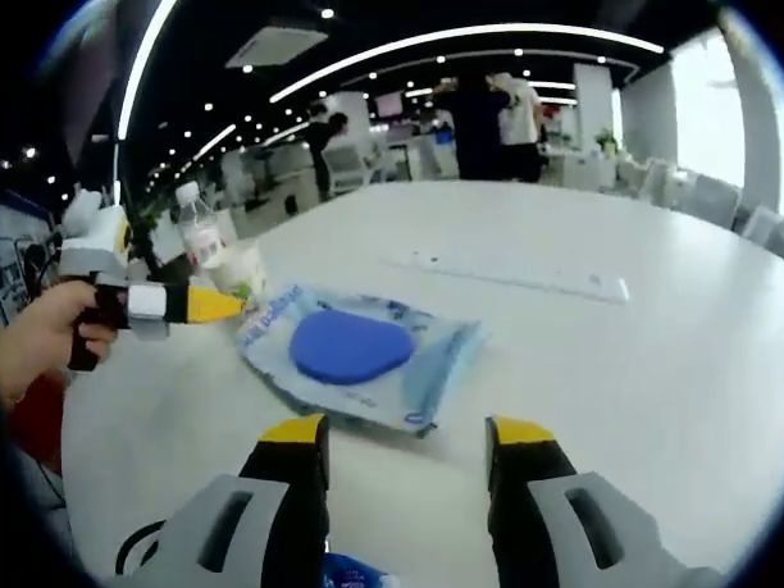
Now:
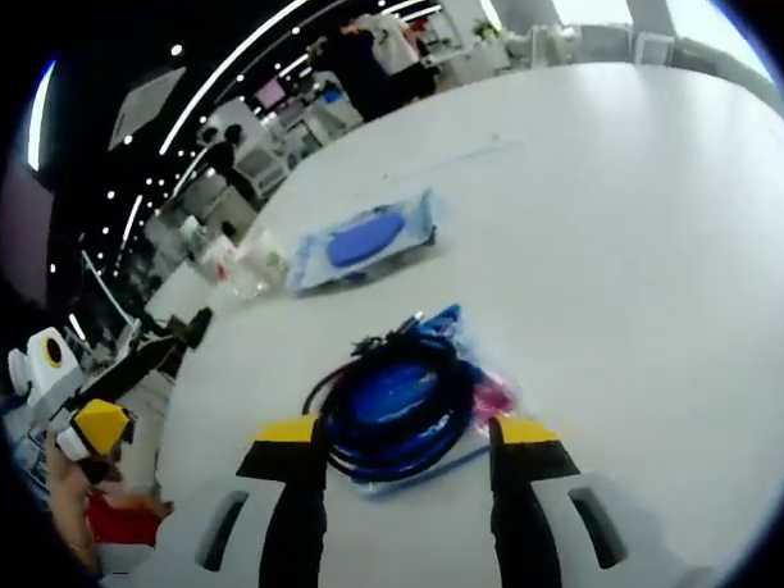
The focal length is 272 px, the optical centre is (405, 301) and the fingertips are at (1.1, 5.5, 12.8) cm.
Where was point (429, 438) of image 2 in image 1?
out of view
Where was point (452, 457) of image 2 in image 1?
out of view
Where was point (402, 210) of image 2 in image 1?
[420, 333]
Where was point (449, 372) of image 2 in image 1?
out of view
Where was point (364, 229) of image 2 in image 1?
[358, 330]
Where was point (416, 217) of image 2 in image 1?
[430, 362]
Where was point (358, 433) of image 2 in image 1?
out of view
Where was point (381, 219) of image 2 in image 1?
[386, 329]
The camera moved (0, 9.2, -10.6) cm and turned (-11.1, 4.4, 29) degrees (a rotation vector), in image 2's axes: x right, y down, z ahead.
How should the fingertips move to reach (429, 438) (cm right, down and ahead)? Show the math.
In image 1: out of view, so can't triangulate
Depth ~ 13.6 cm
Right of the camera ~ 1.3 cm
Down from the camera ~ 7.6 cm
Offset = (right, down, depth) - fingertips = (1.3, 7.6, 13.6) - (1.1, 5.5, 12.8) = (0.2, 2.1, 0.8) cm
If I closed now, would that point be between the fingertips? no
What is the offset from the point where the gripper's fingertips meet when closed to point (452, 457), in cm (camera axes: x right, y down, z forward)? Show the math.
In image 1: out of view, so can't triangulate
Depth ~ 14.6 cm
Right of the camera ~ 2.9 cm
Down from the camera ~ 9.7 cm
Offset = (right, down, depth) - fingertips = (2.9, 9.7, 14.6) - (1.1, 5.5, 12.8) = (1.8, 4.2, 1.8) cm
If I closed now, would that point be between the fingertips? no
